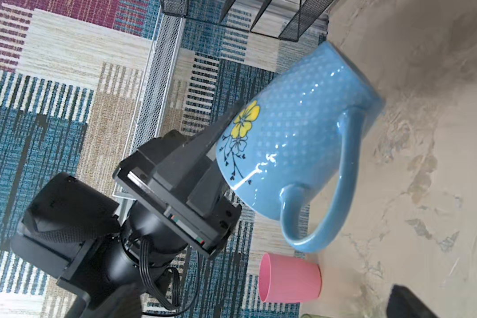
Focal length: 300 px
Measure longest side of the smooth translucent peach-pink tumbler. (Unit: m)
Answer: 0.121 m end to end.
